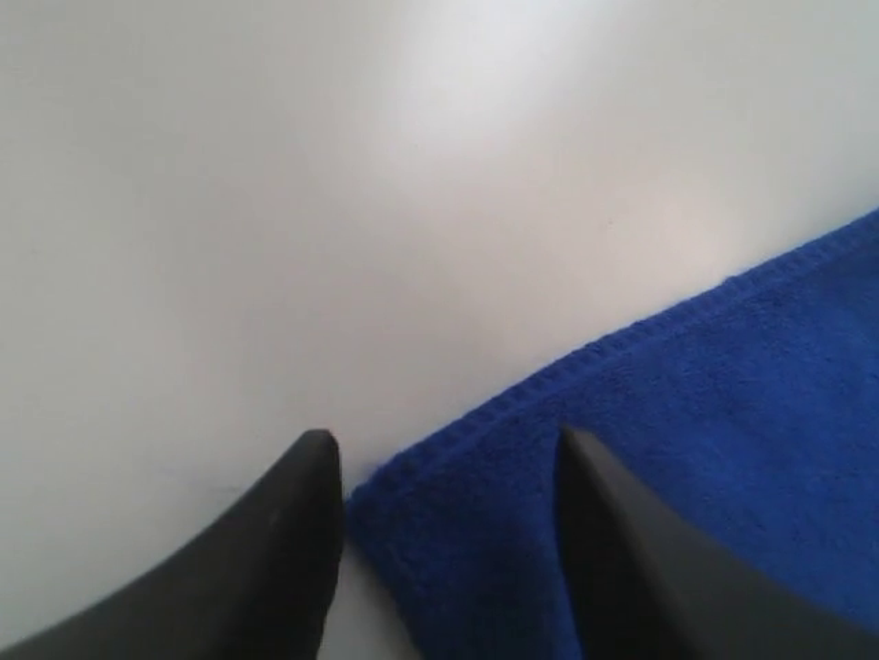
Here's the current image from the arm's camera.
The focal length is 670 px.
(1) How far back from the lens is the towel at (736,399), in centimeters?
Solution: 16.4 centimetres
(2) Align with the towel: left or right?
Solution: right
